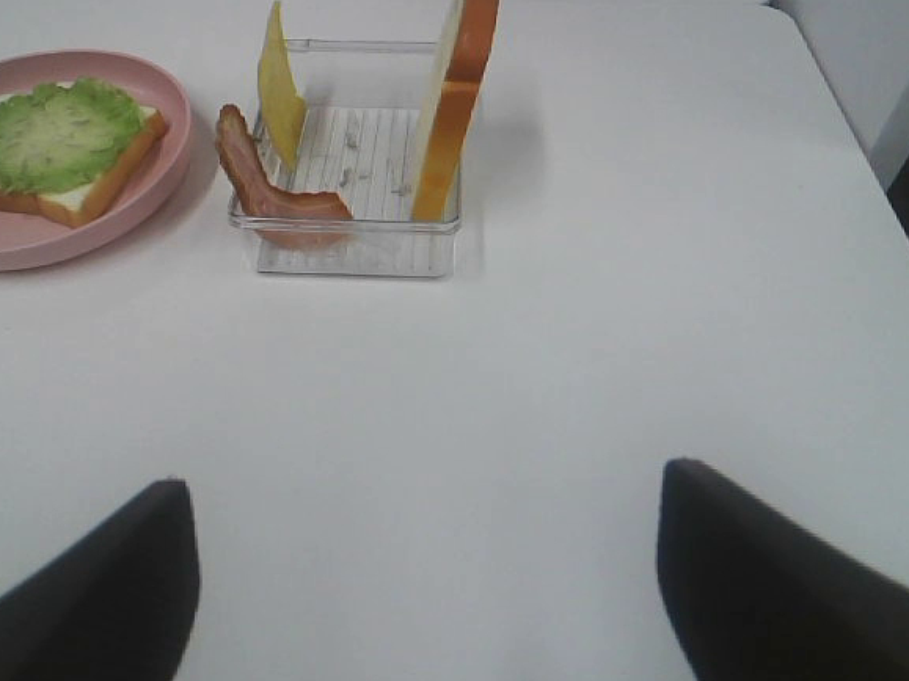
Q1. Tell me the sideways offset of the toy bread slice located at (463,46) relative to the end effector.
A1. Right 3.2 centimeters

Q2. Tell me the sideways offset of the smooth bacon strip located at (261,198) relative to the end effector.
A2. Left 8.1 centimeters

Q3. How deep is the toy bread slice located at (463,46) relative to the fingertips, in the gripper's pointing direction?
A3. 33.2 centimeters

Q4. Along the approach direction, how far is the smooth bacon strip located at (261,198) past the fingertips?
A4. 34.6 centimeters

